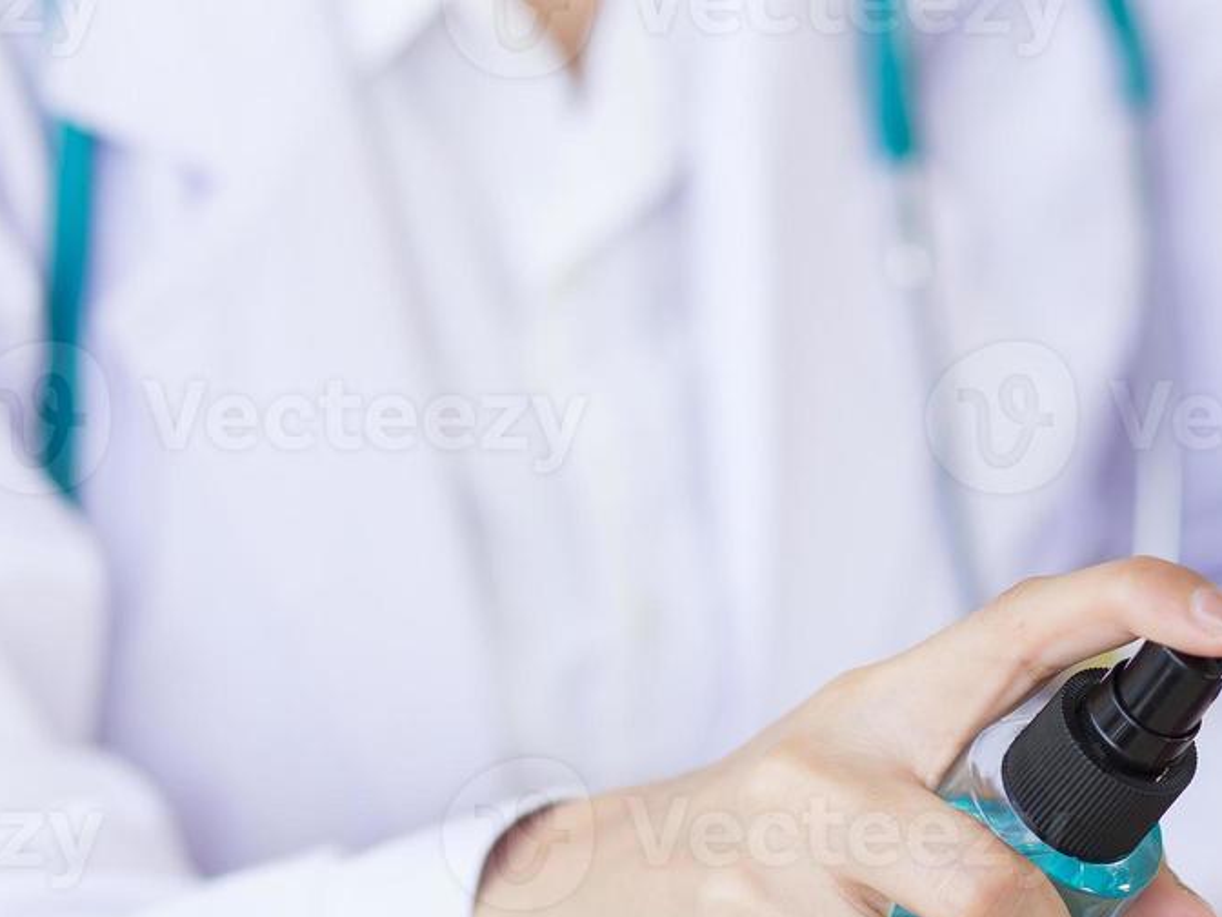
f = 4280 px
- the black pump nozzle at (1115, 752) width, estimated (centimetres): 3
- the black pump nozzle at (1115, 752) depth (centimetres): 72
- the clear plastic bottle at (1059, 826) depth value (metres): 0.74
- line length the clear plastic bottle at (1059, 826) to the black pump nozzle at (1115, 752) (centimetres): 2
